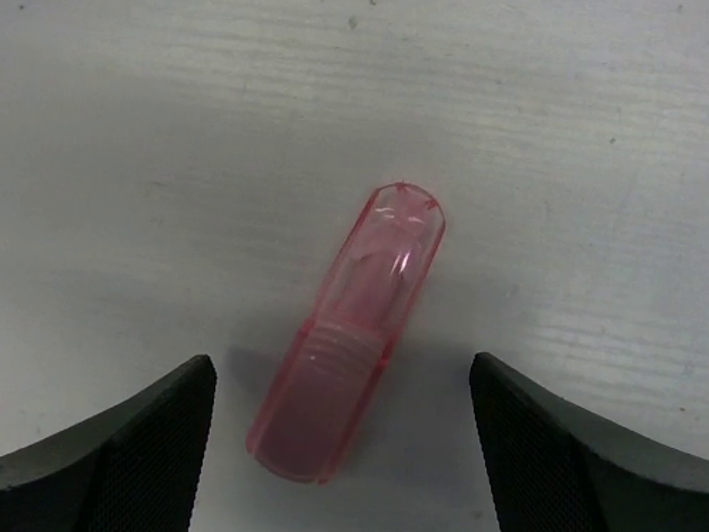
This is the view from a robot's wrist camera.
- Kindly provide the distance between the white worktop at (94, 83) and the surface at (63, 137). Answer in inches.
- 0.7 inches
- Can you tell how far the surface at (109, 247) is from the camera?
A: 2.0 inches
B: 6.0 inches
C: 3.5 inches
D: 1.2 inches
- B: 6.0 inches
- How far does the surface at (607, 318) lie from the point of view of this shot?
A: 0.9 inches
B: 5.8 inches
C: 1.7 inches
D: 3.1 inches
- B: 5.8 inches
